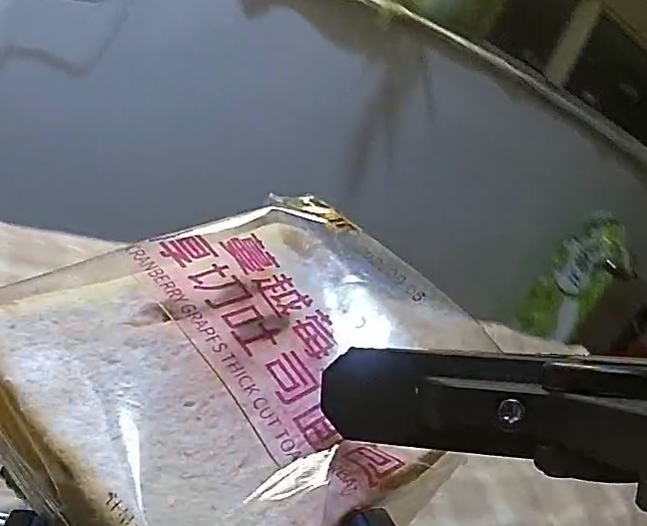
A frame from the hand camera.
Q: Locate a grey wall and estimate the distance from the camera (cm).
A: 170,117, 75.3 cm
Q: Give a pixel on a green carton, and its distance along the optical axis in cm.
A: 578,281, 100.0 cm
